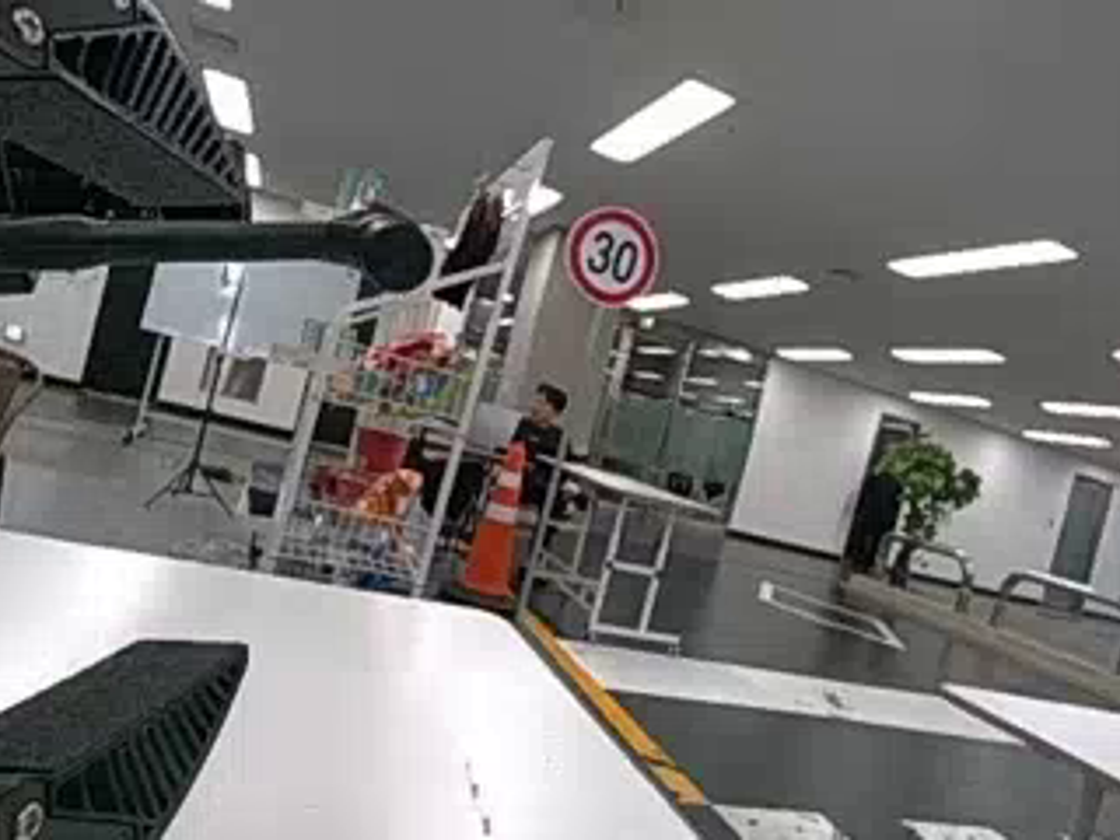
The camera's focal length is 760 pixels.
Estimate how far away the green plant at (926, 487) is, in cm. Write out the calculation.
True span ~ 74.0 cm
Endpoints: (891, 449), (950, 513)
Span in pixels = sqrt((950 - 891)**2 + (513 - 449)**2) = 87 px
Distance from the camera = focal length * true span / span in pixels = 760 * 74.0 / 87 = 646.4 cm
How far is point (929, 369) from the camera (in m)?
6.79
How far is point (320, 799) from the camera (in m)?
0.41
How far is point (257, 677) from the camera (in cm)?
54.0
